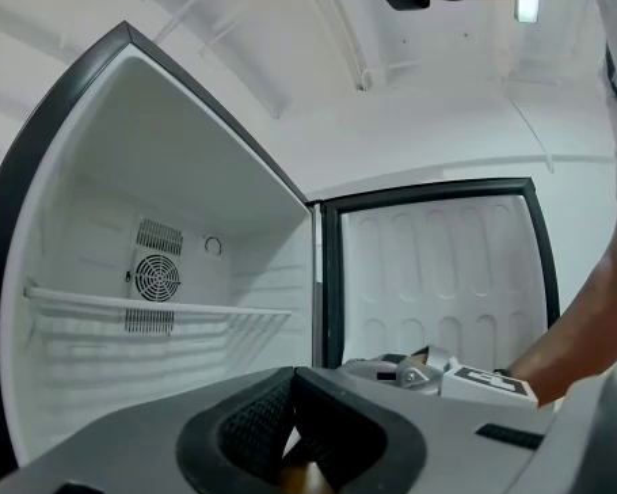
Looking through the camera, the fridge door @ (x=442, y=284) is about 32.2 centimeters away.
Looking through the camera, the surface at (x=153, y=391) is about 25.0 centimeters away.
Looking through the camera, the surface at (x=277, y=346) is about 38.7 centimeters away.
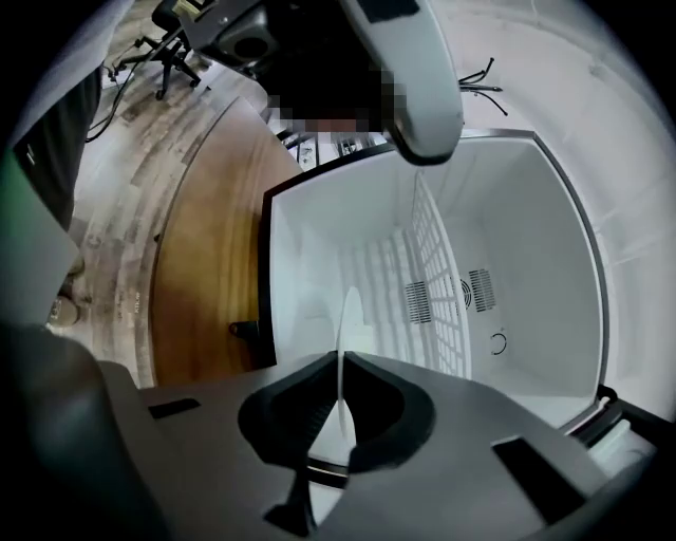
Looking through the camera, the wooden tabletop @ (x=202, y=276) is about 15.7 centimeters away.
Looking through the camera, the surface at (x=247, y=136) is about 24.6 centimeters away.
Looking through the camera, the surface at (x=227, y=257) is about 19.5 centimeters away.
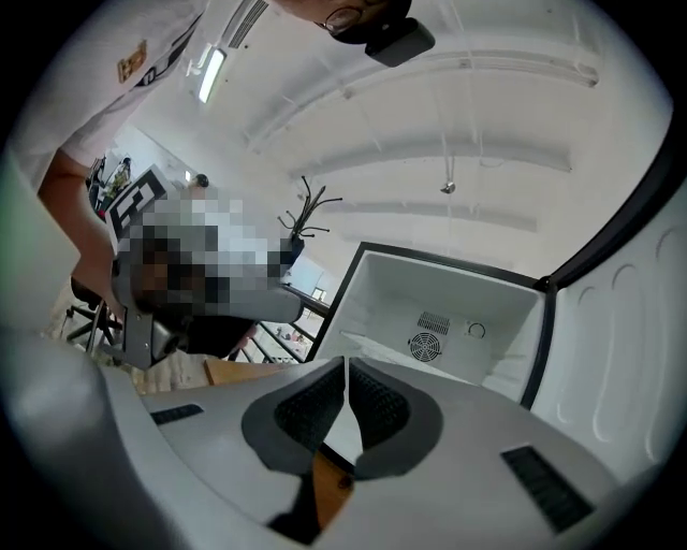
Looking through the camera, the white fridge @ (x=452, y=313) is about 43.6 centimeters away.
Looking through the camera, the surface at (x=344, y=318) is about 39.4 centimeters away.
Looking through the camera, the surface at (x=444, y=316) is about 44.3 centimeters away.
